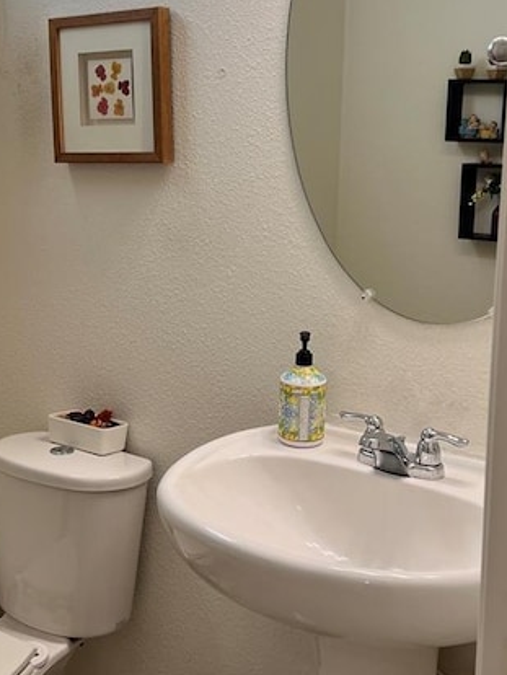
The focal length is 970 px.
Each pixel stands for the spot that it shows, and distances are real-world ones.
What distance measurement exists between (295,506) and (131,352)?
555mm

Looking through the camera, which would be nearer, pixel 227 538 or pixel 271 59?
pixel 227 538

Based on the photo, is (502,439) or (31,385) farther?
(31,385)

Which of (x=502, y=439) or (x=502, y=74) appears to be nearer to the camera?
(x=502, y=439)

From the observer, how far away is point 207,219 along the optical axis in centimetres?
183

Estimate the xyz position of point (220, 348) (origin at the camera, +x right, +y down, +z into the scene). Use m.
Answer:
(-0.06, 0.02, 1.86)

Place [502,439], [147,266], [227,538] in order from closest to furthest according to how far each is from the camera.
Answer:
[502,439] < [227,538] < [147,266]

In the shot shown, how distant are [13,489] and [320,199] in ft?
2.81

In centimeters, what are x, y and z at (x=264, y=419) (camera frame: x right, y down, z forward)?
(2, 15, 184)

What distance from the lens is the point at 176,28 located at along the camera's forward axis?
1.81 meters

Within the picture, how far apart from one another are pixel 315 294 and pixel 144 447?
541 mm

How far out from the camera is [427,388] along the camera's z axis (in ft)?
5.31

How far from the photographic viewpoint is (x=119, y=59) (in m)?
1.88

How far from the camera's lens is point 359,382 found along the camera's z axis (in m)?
1.69

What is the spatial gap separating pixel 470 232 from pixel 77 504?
0.92 metres

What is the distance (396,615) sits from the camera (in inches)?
48.0

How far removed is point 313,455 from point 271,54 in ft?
2.30

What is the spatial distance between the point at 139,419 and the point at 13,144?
0.67 metres

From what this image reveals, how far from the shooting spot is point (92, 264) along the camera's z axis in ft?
6.66

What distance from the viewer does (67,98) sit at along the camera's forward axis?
77.7 inches

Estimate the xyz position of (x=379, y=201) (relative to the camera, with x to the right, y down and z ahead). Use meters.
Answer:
(0.21, -0.23, 1.63)

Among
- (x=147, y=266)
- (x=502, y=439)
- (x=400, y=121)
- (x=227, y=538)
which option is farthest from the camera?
(x=147, y=266)

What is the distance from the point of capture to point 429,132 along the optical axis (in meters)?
1.56
